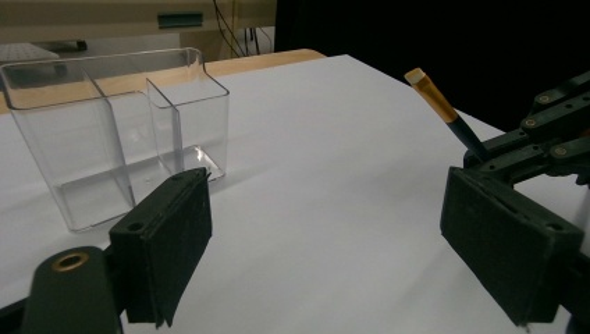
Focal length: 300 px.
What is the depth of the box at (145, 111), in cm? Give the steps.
True size ≈ 12.9 cm
Endpoints: (31, 151), (221, 86)
Size in pixels = √((221 − 31)² + (151 − 86)²) = 201 px
Distance = focal length × true size / size in pixels = 300 × 12.9 / 201 = 19.3 cm
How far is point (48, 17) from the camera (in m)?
1.073
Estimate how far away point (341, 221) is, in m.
0.266
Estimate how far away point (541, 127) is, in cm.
19.0
